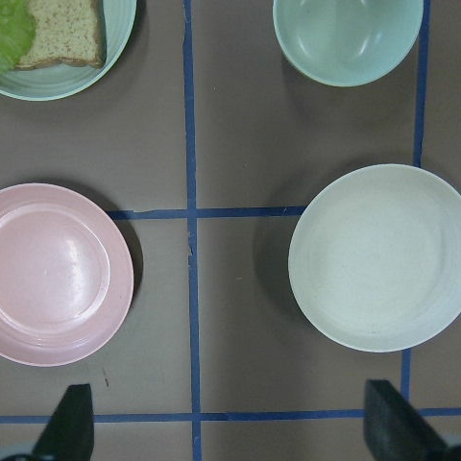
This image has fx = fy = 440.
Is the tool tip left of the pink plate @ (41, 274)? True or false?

false

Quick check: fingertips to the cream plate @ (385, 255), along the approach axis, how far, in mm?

324mm

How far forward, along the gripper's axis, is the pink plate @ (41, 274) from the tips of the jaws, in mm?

336mm

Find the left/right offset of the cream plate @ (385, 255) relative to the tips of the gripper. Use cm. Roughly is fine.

20cm right

